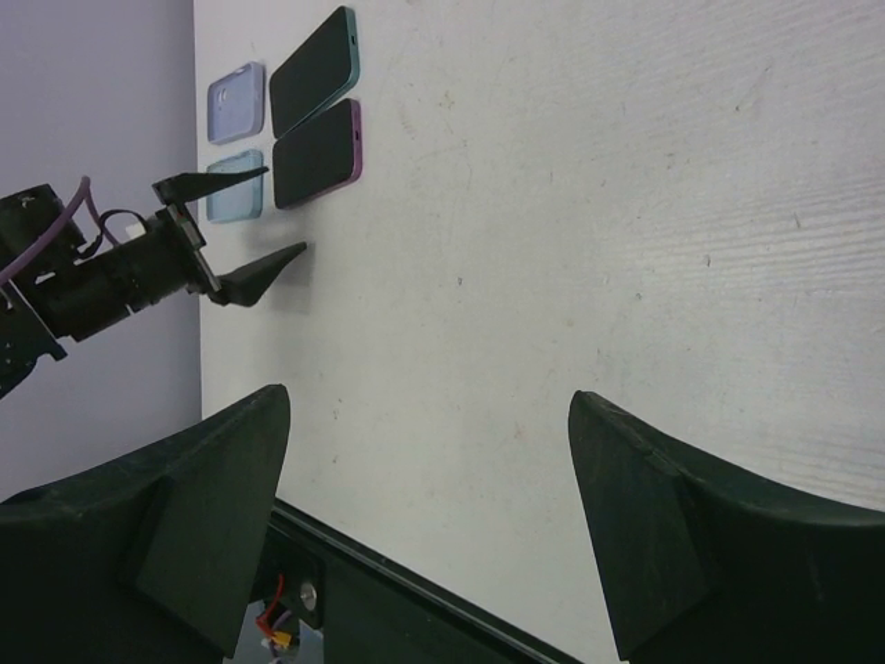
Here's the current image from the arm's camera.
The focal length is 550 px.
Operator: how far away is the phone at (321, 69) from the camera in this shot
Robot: 19.0 inches
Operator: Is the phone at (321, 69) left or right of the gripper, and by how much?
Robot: 4.0 inches to the left
